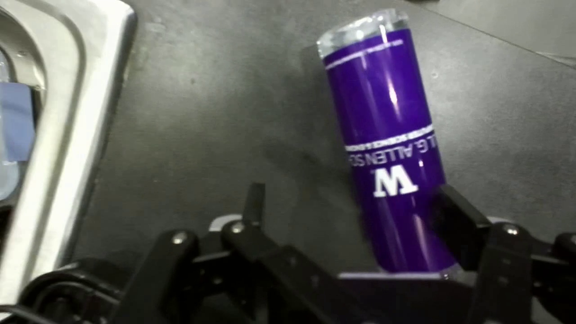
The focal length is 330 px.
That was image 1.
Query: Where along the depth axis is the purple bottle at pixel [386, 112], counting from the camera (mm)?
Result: The purple bottle at pixel [386, 112] sits about 160 mm away.
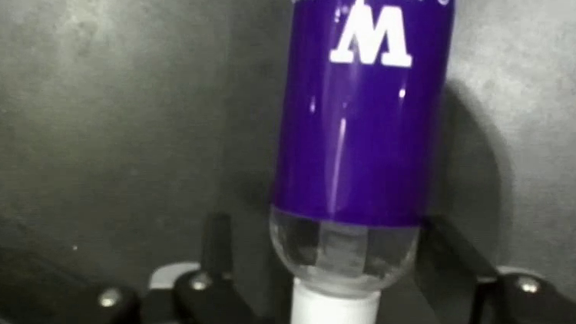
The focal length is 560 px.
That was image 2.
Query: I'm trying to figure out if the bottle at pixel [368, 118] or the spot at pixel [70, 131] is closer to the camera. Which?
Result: The bottle at pixel [368, 118].
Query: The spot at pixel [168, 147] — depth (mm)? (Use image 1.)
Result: Close to 215 mm.
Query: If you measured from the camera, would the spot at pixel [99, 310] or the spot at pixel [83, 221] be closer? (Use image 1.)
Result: It's the spot at pixel [99, 310].
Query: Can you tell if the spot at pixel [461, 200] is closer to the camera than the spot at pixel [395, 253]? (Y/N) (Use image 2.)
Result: N
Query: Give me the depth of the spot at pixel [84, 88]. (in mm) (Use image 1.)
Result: Roughly 209 mm from the viewpoint.
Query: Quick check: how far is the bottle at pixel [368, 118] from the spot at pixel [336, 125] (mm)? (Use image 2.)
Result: approx 8 mm
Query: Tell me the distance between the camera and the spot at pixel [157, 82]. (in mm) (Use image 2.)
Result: About 204 mm from the camera.
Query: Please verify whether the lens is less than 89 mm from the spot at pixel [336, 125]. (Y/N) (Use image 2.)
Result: N
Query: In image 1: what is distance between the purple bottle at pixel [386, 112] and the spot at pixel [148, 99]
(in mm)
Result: The distance is about 147 mm.
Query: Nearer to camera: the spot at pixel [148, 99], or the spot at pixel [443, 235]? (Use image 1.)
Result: It looks like the spot at pixel [443, 235] is nearer.
